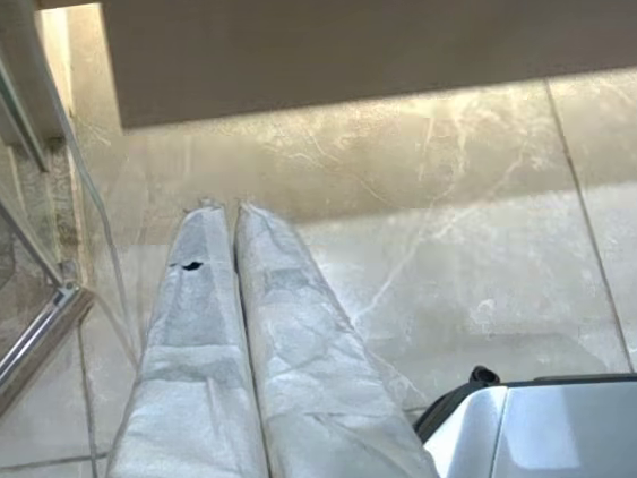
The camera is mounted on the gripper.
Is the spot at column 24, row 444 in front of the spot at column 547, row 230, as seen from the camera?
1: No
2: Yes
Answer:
2
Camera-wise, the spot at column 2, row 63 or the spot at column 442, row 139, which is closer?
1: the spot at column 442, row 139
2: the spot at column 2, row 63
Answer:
2
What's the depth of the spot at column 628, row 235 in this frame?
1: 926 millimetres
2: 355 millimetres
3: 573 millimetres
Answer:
1
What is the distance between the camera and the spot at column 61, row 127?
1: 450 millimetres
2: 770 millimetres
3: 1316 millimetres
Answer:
2
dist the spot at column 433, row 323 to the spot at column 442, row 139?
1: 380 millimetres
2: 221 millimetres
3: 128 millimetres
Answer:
2
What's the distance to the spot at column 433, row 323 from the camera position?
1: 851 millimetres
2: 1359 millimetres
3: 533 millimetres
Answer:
1
